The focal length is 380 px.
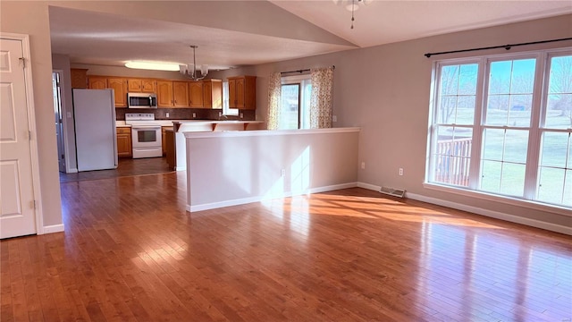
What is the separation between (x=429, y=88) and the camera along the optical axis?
542cm

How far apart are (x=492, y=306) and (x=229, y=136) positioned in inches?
144

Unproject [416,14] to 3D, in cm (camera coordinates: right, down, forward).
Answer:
(162, -182, 473)

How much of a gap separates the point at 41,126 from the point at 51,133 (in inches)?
4.4

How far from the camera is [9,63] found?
3688mm

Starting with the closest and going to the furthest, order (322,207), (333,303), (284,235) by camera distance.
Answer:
(333,303), (284,235), (322,207)

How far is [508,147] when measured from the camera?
15.5 feet

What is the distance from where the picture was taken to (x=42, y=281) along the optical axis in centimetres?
299

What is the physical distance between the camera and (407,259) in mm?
3469

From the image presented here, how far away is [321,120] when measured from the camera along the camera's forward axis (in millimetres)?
7082

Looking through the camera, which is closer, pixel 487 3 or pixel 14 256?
pixel 14 256

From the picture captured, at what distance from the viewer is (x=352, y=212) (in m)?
5.06

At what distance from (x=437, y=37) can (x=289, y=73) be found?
341 cm

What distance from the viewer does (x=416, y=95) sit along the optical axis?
18.4ft

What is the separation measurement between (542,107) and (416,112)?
163 cm

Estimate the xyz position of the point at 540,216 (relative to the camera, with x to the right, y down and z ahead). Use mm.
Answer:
(2962, 640, 4410)

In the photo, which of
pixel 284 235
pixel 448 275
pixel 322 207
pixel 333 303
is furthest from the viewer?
pixel 322 207

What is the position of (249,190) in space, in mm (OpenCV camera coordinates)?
(-527, 436, 5508)

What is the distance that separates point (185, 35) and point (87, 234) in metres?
2.89

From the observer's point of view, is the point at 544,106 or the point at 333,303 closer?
the point at 333,303

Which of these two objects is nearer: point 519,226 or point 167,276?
point 167,276

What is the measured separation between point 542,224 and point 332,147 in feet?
10.2

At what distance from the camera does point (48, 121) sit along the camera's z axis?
13.0 feet
